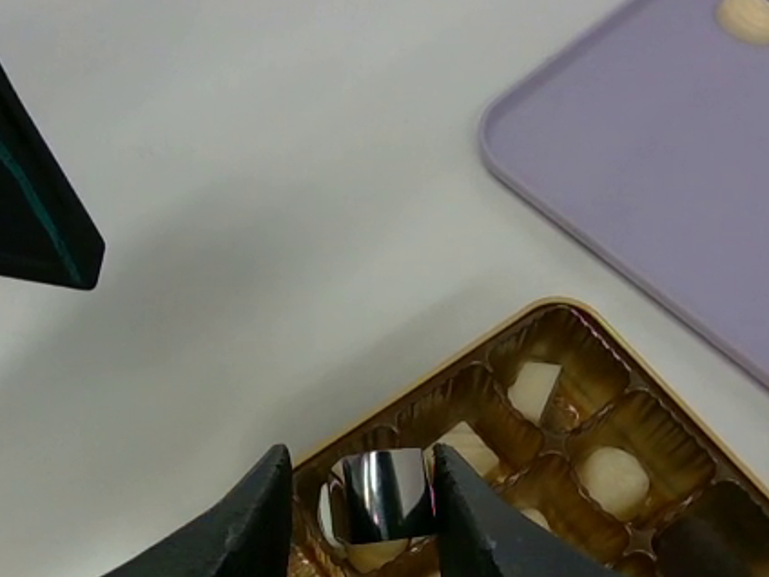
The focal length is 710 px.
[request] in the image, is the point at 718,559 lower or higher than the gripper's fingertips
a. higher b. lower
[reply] b
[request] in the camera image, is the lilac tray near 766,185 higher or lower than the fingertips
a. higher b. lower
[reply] a
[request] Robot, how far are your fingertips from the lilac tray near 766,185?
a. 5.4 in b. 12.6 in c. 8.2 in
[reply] b
